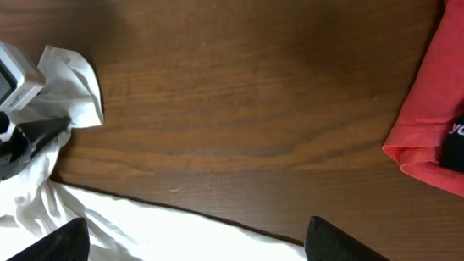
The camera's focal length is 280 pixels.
Input: if the hand moves 6 centimeters straight ahead, does it still fall short of the cloth located at (x=165, y=250)
Write 1 for yes and 0 for no.
Output: 1
Input: Left or right: which way must the jaws travel to line up with the cloth located at (x=165, y=250)?
Output: left
Input: If the gripper were to line up with the red garment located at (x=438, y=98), would it shift left or right?
Output: right
Input: Advance the TCP 33 centimeters along its approach direction: would it remain short of the red garment? Write 1 for yes and 0 for no.
Output: 0
Input: Vertically, in the tool's frame, how far is it from the tool tip's line to the cloth located at (x=165, y=250)? Report lengths in centimetres.
Output: down by 15 centimeters
